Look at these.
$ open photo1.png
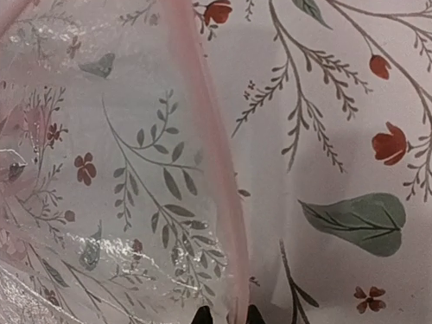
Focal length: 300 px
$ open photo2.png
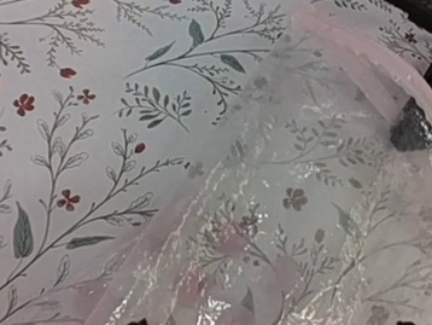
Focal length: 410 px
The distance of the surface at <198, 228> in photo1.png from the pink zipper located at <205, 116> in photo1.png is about 41 mm.
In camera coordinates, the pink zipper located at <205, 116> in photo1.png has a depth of 105 mm.
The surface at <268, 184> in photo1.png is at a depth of 95 mm.
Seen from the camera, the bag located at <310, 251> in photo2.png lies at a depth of 254 mm.
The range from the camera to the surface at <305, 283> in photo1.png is 89 mm.
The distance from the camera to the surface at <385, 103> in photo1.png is 78 mm.
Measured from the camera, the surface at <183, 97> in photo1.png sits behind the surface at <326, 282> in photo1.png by 24 mm.
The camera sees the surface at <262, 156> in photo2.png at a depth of 279 mm.
